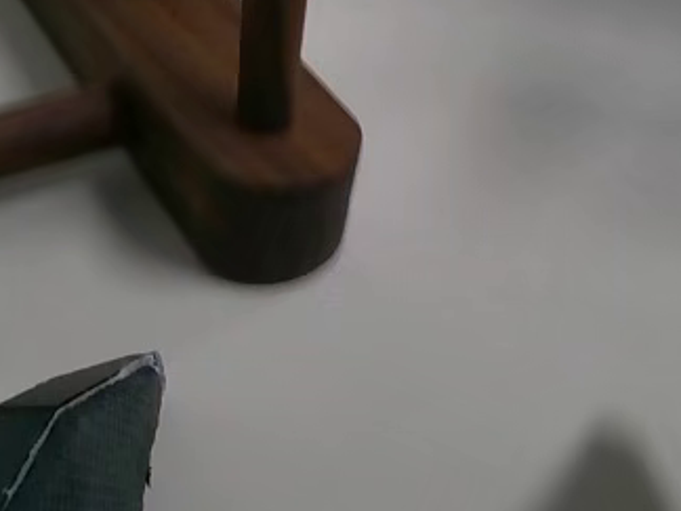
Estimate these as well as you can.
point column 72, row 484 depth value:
2.9 inches
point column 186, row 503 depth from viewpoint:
3.8 inches
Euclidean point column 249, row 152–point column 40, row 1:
2.5 inches
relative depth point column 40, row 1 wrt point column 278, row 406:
1.7 inches
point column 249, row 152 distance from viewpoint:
4.6 inches
